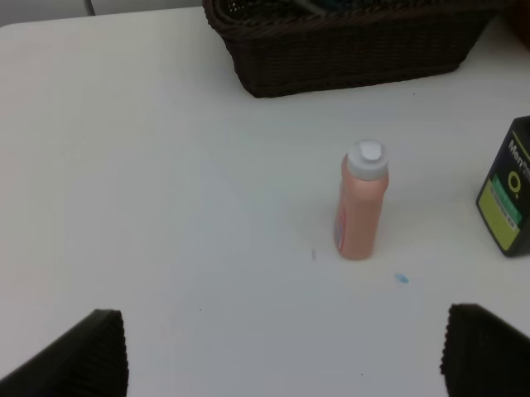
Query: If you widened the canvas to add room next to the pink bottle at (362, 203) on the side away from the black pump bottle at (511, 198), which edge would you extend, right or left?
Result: left
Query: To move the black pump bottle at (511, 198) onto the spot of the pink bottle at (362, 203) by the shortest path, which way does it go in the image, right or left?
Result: left
